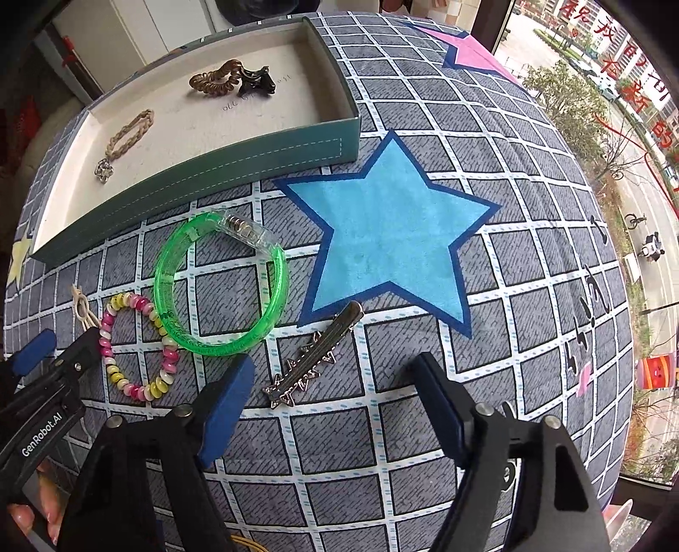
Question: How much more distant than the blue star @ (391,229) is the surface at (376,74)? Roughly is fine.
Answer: 31 mm

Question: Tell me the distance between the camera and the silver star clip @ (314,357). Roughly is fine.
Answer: 108 mm

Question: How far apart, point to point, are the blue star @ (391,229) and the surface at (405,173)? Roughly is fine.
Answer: 37 mm

